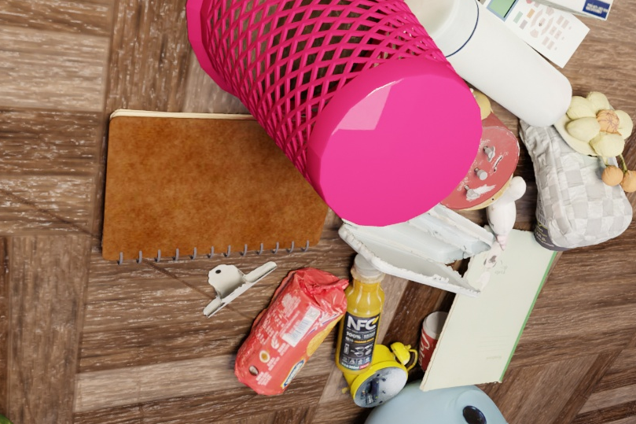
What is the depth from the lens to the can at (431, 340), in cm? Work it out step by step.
Edge pixels: (442, 311), (421, 369)
Actual size parallel to the image plane ≈ 9.0 cm
Apparent size = sqrt((442 - 421)^2 + (369 - 311)^2) = 62 px
Focal length ≈ 720 px
Depth = focal length * actual size / apparent size = 720 * 9.0 / 62 = 104.5 cm
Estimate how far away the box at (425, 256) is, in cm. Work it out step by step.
Edge pixels: (342, 219), (470, 255)
Actual size parallel to the image plane ≈ 15.6 cm
Apparent size = sqrt((470 - 342)^2 + (255 - 219)^2) = 133 px
Depth = focal length * actual size / apparent size = 720 * 15.6 / 133 = 84.5 cm
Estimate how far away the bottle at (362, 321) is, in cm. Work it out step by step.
Edge pixels: (370, 264), (350, 374)
Actual size parallel to the image plane ≈ 14.2 cm
Apparent size = sqrt((370 - 350)^2 + (374 - 264)^2) = 112 px
Depth = focal length * actual size / apparent size = 720 * 14.2 / 112 = 91.3 cm
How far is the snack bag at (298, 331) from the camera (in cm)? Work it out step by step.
Edge pixels: (330, 273), (250, 388)
Actual size parallel to the image plane ≈ 16.8 cm
Apparent size = sqrt((330 - 250)^2 + (388 - 273)^2) = 140 px
Depth = focal length * actual size / apparent size = 720 * 16.8 / 140 = 86.4 cm
